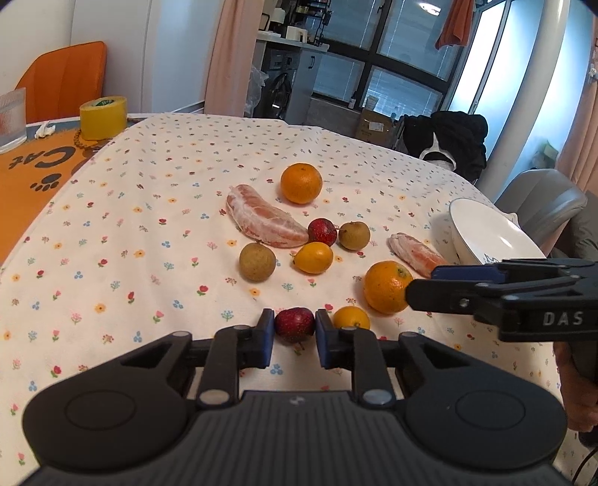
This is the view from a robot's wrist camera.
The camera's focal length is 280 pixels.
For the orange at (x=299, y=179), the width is 4.1 centimetres.
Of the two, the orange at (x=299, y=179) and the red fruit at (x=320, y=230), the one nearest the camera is the red fruit.
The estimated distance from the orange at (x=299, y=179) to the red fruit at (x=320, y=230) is 6.5 centimetres.
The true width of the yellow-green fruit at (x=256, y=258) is 2.5 centimetres.
